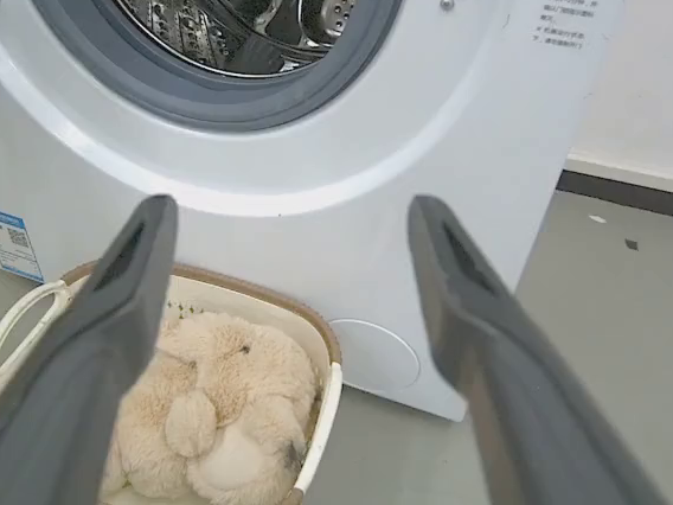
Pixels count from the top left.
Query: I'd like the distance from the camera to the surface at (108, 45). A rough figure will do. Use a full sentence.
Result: Seen from the camera, the surface at (108, 45) lies at a depth of 50cm.
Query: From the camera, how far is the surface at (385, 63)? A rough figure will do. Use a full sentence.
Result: The estimated depth of the surface at (385, 63) from the camera is 43cm.
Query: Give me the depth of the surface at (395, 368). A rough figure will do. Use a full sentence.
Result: The camera is separated from the surface at (395, 368) by 62cm.
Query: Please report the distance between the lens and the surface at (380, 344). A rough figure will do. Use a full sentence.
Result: The surface at (380, 344) has a depth from the camera of 60cm.
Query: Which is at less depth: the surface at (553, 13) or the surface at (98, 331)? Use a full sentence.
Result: Weighing the surface at (553, 13) against the surface at (98, 331) for camera distance, the nearer is the surface at (98, 331).
